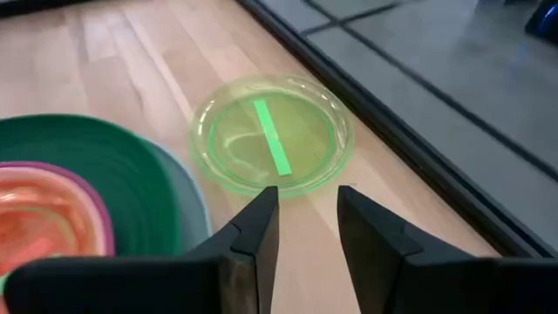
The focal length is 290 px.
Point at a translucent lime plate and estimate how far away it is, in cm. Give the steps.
Location: (272, 132)
Opposite edges: (191, 136), (353, 136)
Size in pixels = 353 - 191 = 162 px
Physical size ≈ 16.3 cm
Distance from the camera = focal length · physical size / size in pixels = 290 · 16.3 / 162 = 29.2 cm
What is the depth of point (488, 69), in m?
1.708
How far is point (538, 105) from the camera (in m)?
1.517
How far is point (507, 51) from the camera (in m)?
1.833
